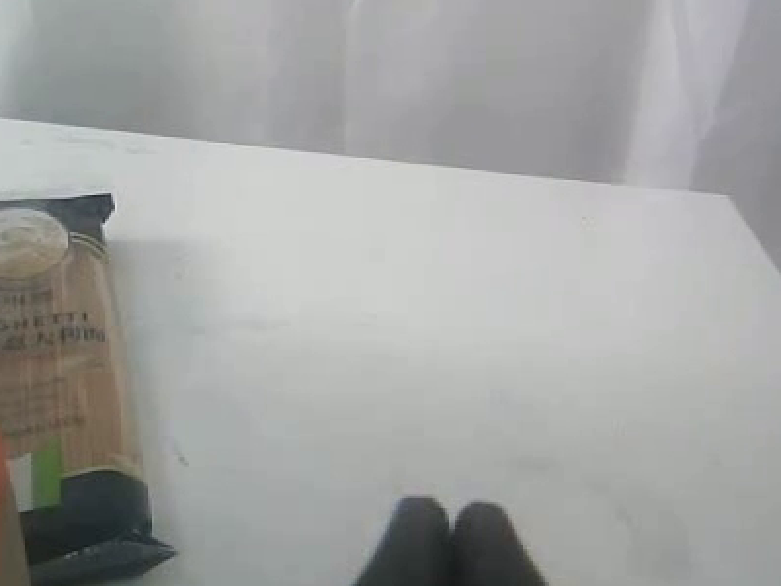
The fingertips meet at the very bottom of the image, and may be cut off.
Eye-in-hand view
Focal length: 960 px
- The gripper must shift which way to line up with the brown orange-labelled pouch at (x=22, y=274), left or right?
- left
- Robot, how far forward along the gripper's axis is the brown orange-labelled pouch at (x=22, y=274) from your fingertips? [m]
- about 0.344 meters
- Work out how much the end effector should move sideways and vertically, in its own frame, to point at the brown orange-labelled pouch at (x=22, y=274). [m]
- 0.203 meters to the left; 0.071 meters down
